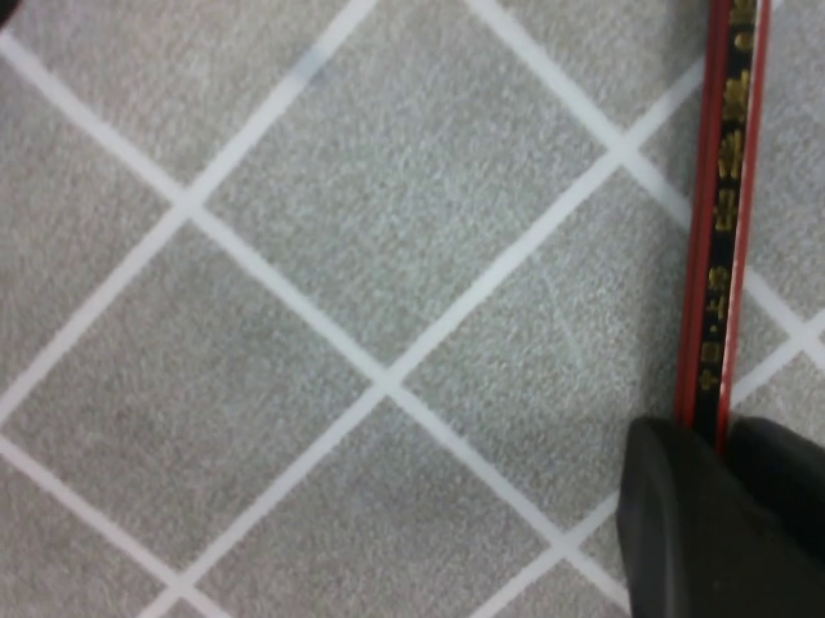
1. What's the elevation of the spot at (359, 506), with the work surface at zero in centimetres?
0.0 cm.
